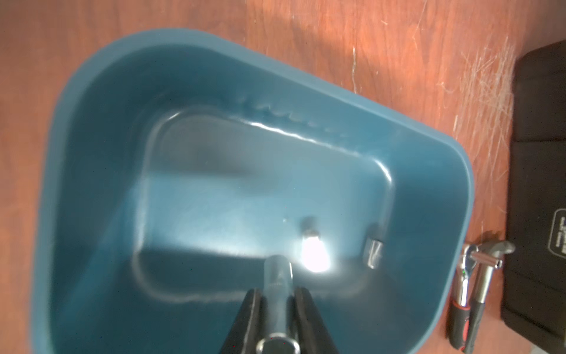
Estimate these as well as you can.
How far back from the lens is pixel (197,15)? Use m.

~0.133 m

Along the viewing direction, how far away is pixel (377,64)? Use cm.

~18.2 cm

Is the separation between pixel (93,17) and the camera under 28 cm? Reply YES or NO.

YES

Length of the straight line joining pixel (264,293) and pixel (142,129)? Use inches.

~4.6 in

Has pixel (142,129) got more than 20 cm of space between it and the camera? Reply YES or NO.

NO

